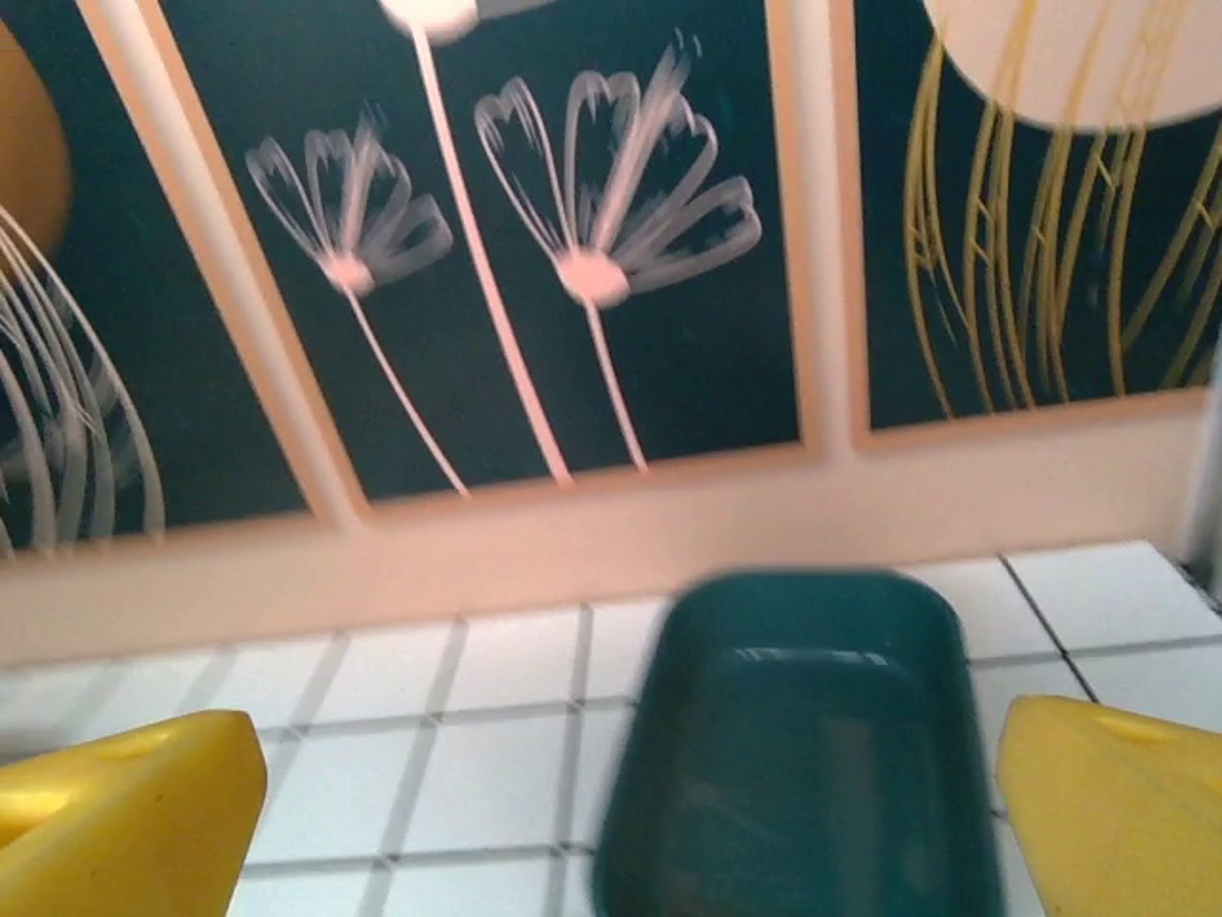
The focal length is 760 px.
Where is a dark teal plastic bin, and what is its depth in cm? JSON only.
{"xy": [799, 778], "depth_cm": 41.0}
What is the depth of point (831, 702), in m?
0.450
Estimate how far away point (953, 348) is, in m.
0.461
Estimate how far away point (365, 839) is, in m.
0.432
